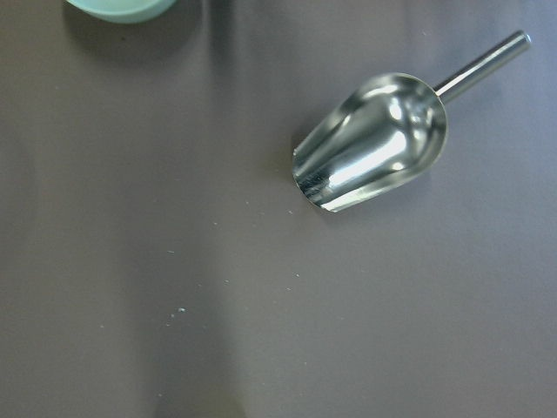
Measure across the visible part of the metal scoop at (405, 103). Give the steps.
True size ≈ 8.5 cm
Edges: (381, 75), (442, 144)
Size in pixels = √((442 − 381)² + (144 − 75)²) = 92 px
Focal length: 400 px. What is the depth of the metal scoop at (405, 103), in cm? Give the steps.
Distance from the camera = focal length × true size ÷ size in pixels = 400 × 8.5 ÷ 92 = 37.0 cm
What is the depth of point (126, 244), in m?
0.393
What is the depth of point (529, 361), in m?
0.402
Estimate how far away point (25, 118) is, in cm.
39.2
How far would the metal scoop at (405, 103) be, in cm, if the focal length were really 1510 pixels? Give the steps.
Distance from the camera = focal length × true size ÷ size in pixels = 1510 × 8.5 ÷ 92 = 139.5 cm
